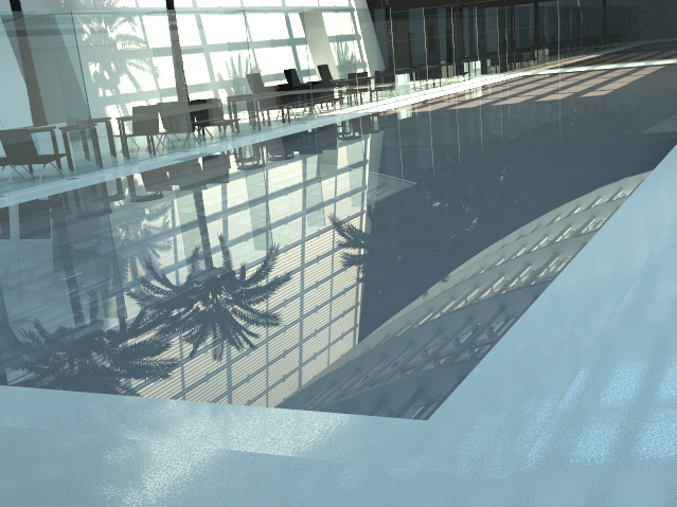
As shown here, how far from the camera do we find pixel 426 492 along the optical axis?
11.1 feet

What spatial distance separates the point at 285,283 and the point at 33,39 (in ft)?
33.1

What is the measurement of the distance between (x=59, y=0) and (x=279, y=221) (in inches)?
722

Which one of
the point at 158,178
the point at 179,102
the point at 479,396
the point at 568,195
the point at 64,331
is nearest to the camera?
the point at 479,396

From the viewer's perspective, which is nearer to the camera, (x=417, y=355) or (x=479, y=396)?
(x=479, y=396)

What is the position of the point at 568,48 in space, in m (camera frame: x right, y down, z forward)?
(9.36, -8.25, 38.99)

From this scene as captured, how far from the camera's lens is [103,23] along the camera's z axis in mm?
16978

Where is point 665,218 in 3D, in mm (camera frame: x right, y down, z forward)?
(2789, -290, 7958)

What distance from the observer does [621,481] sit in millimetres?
3311

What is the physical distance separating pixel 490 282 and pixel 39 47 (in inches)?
446

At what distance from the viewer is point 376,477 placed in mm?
3538

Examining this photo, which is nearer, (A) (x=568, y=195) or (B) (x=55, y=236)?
(A) (x=568, y=195)

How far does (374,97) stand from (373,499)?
24925 mm

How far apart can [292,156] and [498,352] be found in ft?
38.4

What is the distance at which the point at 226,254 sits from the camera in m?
8.44

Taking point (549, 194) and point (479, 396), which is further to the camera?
point (549, 194)

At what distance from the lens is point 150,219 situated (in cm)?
1091

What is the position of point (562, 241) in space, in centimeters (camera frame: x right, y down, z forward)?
(182, -9, 758)

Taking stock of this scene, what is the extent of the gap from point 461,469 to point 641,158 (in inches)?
360

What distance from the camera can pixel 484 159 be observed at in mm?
13317

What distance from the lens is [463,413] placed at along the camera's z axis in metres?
4.19

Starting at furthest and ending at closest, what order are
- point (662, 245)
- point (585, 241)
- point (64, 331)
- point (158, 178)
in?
point (158, 178) → point (585, 241) → point (662, 245) → point (64, 331)

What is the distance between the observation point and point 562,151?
1327cm
